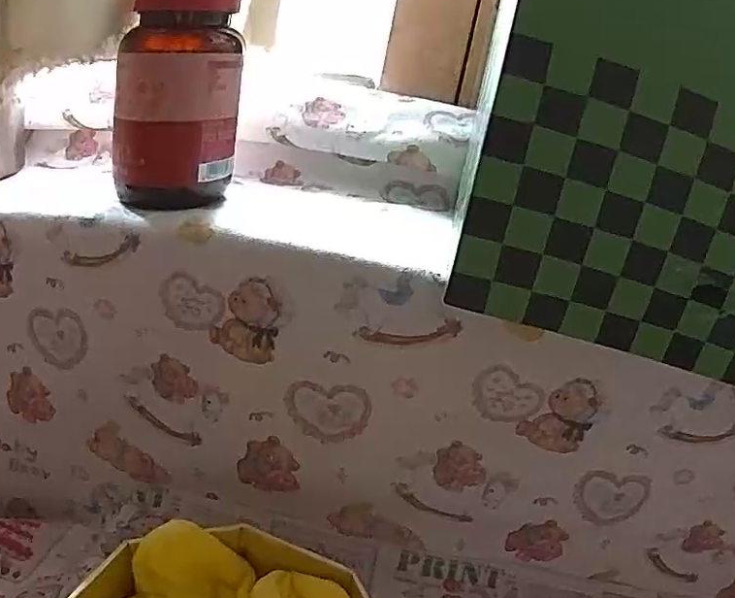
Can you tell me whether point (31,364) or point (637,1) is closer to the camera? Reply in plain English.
Point (637,1) sits closer.
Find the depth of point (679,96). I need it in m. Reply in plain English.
It's 0.156 m away.
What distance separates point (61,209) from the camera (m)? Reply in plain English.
That's 0.244 m.
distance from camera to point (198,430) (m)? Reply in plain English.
Point (198,430) sits about 0.263 m away.
